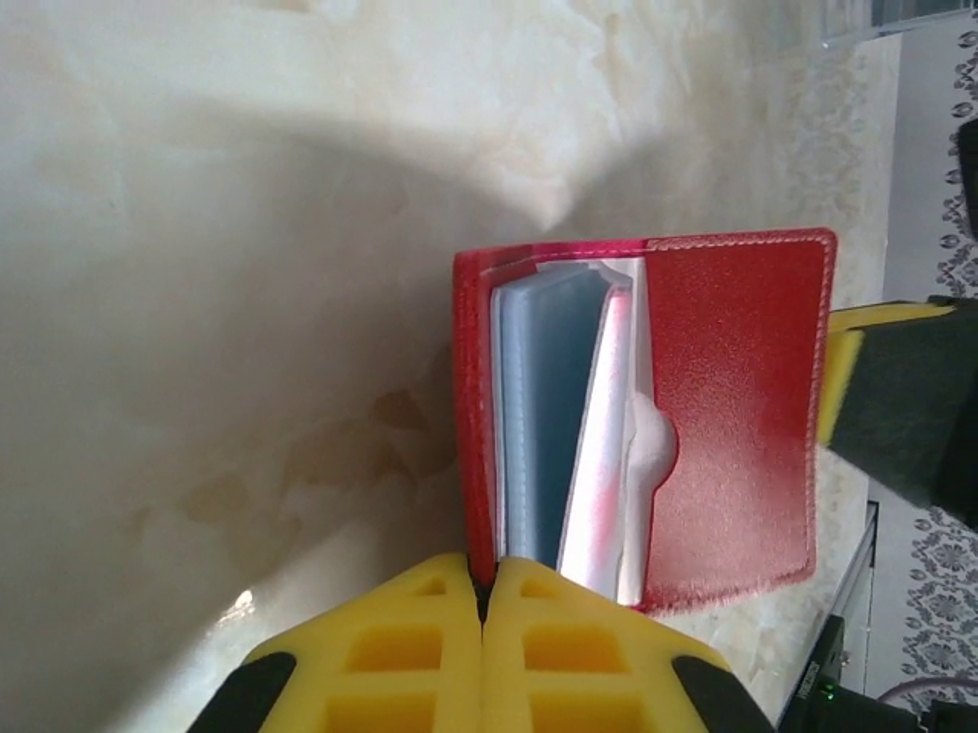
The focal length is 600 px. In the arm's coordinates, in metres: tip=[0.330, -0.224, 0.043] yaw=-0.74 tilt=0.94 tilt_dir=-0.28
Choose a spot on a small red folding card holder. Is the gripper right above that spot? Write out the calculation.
Small red folding card holder: at (734, 397)
Spot straight below the gripper: (365, 547)
Gap right in the image ≈ 0.087 m
Gap up in the image ≈ 0.024 m
Image right, in the arm's axes = (cos(yaw), sin(yaw)) = (cos(-0.74), sin(-0.74)) = (0.738, -0.674)
Image up, in the arm's axes = (-sin(yaw), cos(yaw)) = (0.674, 0.738)
Move = gap right × image right + gap up × image up = 0.087 × (0.738, -0.674) + 0.024 × (0.674, 0.738) = (0.080, -0.041) m
Goal = tip + move = (0.330, -0.224) + (0.080, -0.041) = (0.410, -0.265) m
Length of the move = √(0.080² + (-0.041)²) = 0.090 m
Lined up (within 0.02 m)? 0.090 ≥ 0.02, so no
